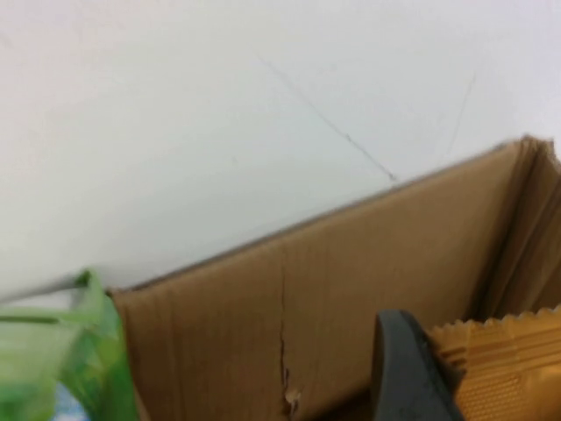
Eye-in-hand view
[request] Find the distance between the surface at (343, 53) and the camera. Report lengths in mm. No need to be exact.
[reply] Around 206 millimetres
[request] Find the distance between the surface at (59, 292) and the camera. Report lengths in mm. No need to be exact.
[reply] Around 192 millimetres
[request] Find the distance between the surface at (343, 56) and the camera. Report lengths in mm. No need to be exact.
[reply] Around 206 millimetres
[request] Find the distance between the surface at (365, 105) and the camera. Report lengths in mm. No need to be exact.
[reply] Around 226 millimetres
